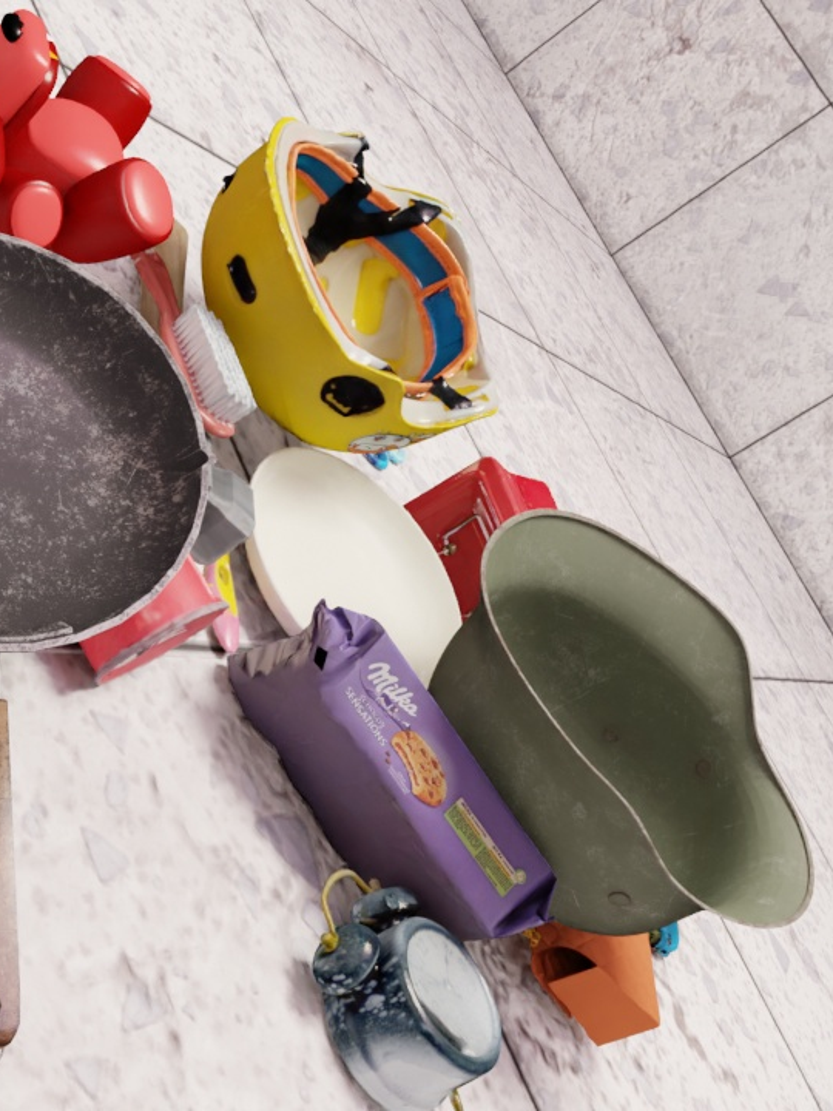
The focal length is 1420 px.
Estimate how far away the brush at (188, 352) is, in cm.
83.7
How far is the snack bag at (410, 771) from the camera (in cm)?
75.7
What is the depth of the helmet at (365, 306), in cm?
92.8
